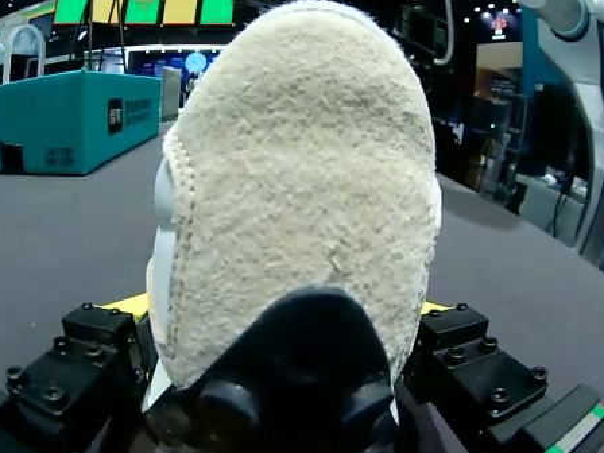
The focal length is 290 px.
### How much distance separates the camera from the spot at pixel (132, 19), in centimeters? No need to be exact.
about 401 cm

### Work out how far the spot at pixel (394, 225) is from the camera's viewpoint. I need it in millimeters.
about 57 mm

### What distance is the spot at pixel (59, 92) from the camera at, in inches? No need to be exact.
about 9 in

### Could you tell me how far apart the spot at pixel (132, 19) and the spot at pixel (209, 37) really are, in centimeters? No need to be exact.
about 183 cm

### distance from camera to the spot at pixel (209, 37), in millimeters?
about 4893 mm

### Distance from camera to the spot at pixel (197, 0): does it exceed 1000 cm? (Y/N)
N

